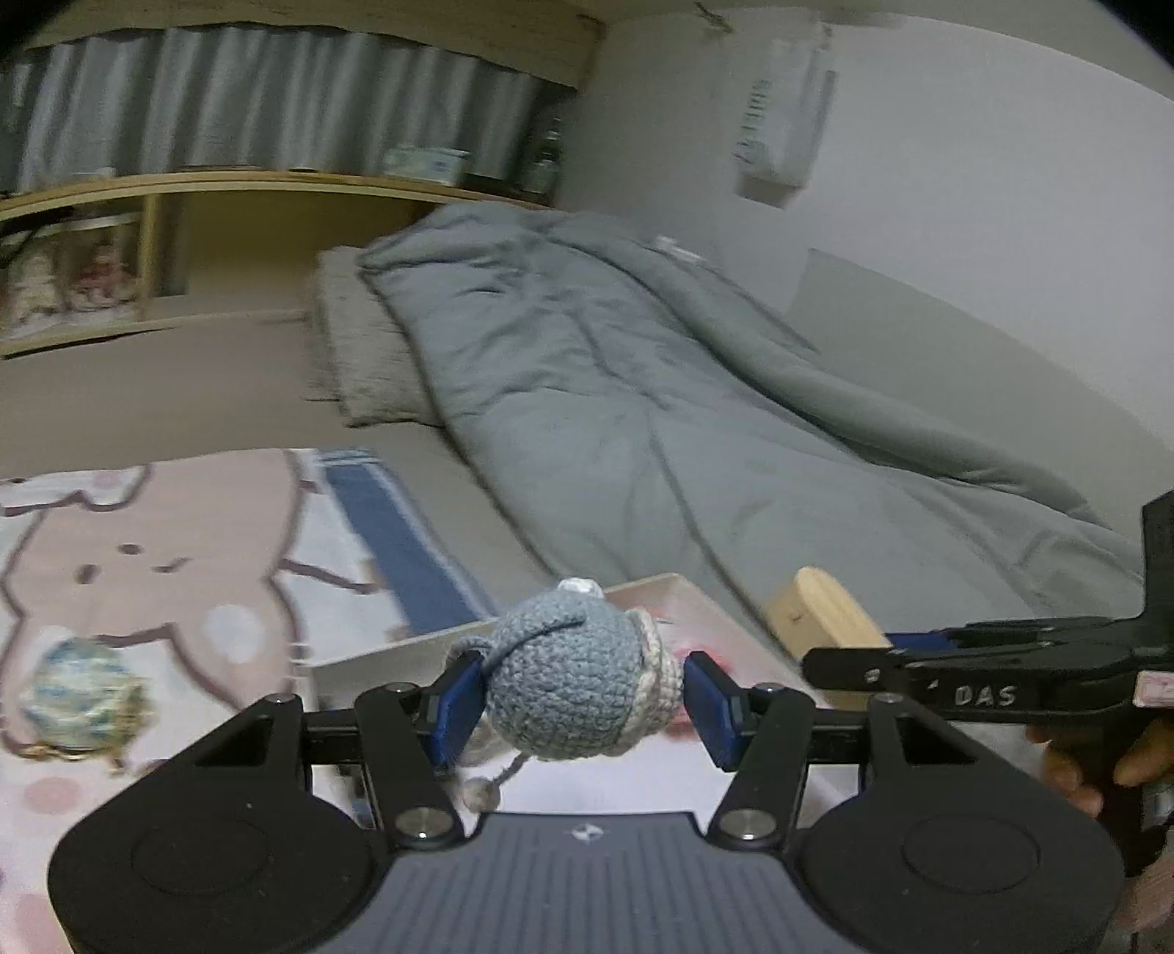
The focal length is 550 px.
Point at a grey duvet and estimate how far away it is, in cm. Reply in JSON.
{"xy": [637, 412], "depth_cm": 61.1}
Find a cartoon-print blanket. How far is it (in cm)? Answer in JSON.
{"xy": [230, 571], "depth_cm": 38.6}
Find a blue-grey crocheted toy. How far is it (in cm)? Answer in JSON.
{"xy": [580, 677], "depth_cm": 12.7}
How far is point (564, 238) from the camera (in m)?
0.868
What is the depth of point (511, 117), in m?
1.163
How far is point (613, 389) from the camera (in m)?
0.653
